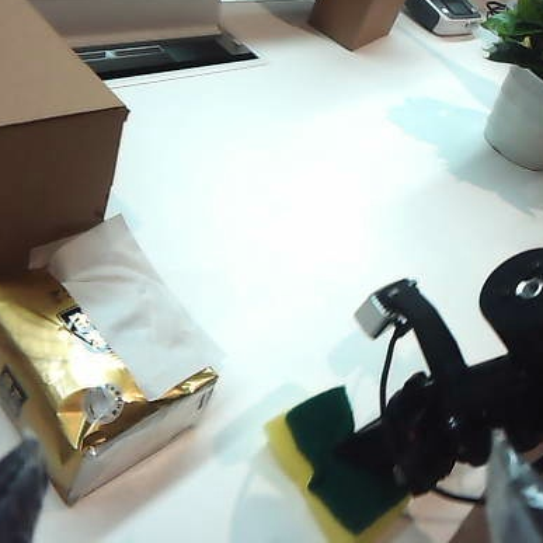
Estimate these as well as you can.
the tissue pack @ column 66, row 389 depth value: 368 mm
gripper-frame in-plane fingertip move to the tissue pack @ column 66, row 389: 142 mm to the left and 190 mm down
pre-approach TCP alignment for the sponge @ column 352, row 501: 25 mm to the right and 307 mm down
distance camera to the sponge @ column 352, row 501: 436 mm
